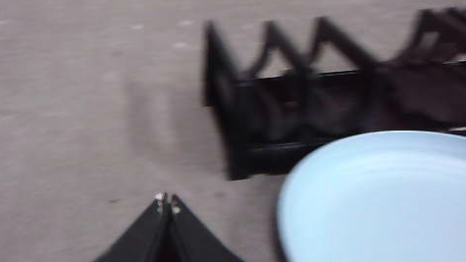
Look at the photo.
Sideways adjustment for the blue plate located at (386, 227)? Report lengths in millimetres.
Answer:
right by 137 mm
Determine the axial distance between the fingertips and the blue plate located at (386, 227). Report lengths in millimetres.
Answer:
136 mm
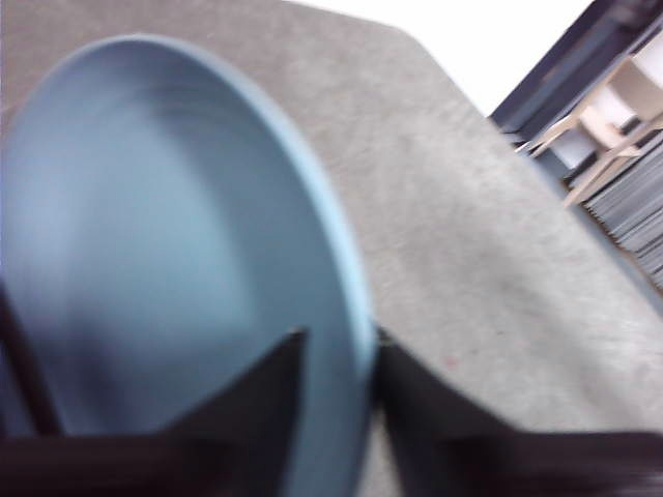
Sideways adjustment for the blue plate located at (156, 260)? Report lengths in millimetres.
Answer:
left by 73 mm
Determine the axial distance between the fingertips and the blue plate located at (156, 260). Report lengths in millimetres.
Answer:
67 mm
